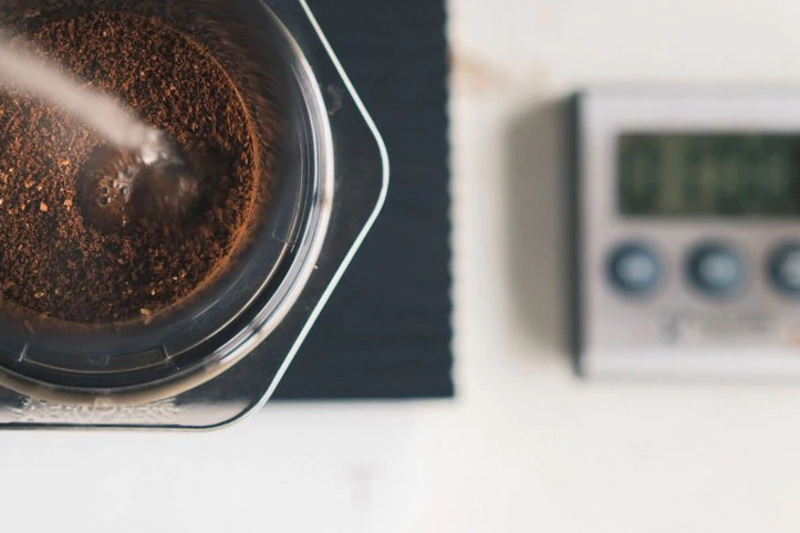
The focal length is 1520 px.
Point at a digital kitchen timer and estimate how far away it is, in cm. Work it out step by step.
Pixel: (709, 233)
Edge pixels: (687, 90), (729, 374)
Span in pixels = √((729 - 687)² + (374 - 90)²) = 287 px
True span ≈ 6.7 cm
Distance = focal length × true span / span in pixels = 1520 × 6.7 / 287 = 35.5 cm
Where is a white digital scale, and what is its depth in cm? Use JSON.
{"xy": [59, 472], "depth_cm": 33.8}
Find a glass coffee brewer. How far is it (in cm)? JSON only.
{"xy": [82, 215], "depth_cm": 29.5}
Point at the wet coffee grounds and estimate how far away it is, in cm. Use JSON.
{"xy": [83, 185], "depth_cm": 29.5}
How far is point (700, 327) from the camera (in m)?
0.350
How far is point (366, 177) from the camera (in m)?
0.295
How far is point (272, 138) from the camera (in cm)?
28.7
